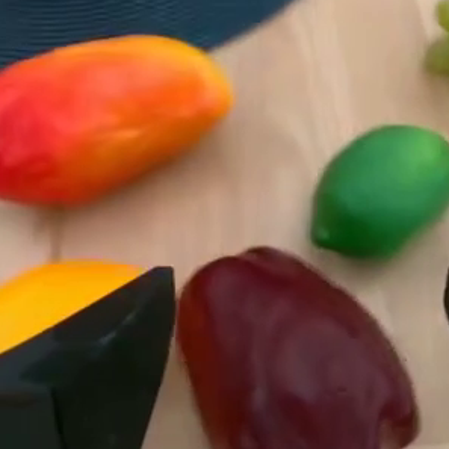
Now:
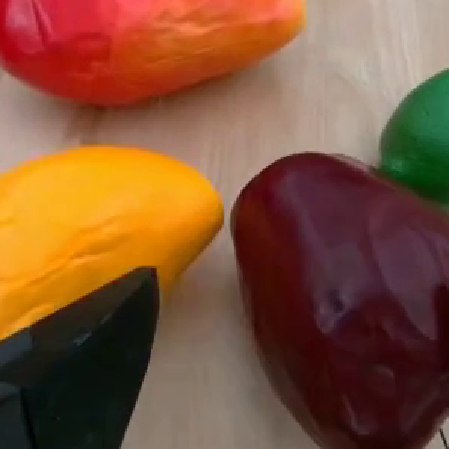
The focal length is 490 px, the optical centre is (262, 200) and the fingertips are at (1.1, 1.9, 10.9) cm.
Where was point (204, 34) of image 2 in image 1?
[139, 136]
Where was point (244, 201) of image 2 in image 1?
[186, 298]
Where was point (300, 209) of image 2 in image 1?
[231, 312]
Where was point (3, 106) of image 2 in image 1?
out of view
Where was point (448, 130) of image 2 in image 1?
[361, 200]
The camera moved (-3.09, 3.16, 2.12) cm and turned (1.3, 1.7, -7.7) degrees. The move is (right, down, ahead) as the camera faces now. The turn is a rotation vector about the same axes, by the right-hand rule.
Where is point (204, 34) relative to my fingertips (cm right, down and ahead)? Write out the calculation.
Same point in image 1: (139, 136)
Lens distortion: small
With the camera's turn undone = (139, 136) rotated by (-1.3, -1.7, 7.7) degrees = (133, 130)
Parallax in y = 130 - 34 = 96 px
Pixels from centre = 130 - 200 = -70 px
Depth = (focal length * move down - pixels from centre * move ahead) / parallax = (490 * 3.16 - (-70) * 2.12) / 96 = (1548.4 - (-148.4)) / 96 = 1696.8 / 96 = 17.7 cm
Right of the camera = (x - centre x) * depth / focal length = (204 - 262) * 17.7 / 490 = -2.1 cm
Down from the camera = (y - centre y) * depth / focal length = (34 - 200) * 17.7 / 490 = -6.0 cm
Offset = (right, down, depth) - fingertips = (-2.1, -6.0, 17.7) - (1.1, 1.9, 10.9) = (-3.2, -7.9, 6.8) cm
If I closed now, would that point be between the fingertips? no
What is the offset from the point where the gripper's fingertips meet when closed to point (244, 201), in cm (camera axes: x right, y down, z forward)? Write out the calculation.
Same point in image 1: (186, 298)
Lens distortion: small
With the camera's turn undone = (186, 298) rotated by (-1.3, -1.7, 7.7) degrees = (157, 298)
Parallax in y = 298 - 201 = 97 px
Pixels from centre = 298 - 200 = 98 px
Depth = (focal length * move down - pixels from centre * move ahead) / parallax = (490 * 3.16 - 98 * 2.12) / 97 = (1548.4 - 207.76) / 97 = 1340.64 / 97 = 13.8 cm
Right of the camera = (x - centre x) * depth / focal length = (244 - 262) * 13.8 / 490 = -0.5 cm
Down from the camera = (y - centre y) * depth / focal length = (201 - 200) * 13.8 / 490 = 0.0 cm
Offset = (right, down, depth) - fingertips = (-0.5, 0.0, 13.8) - (1.1, 1.9, 10.9) = (-1.6, -1.9, 2.9) cm
If I closed now, would that point be between the fingertips? no
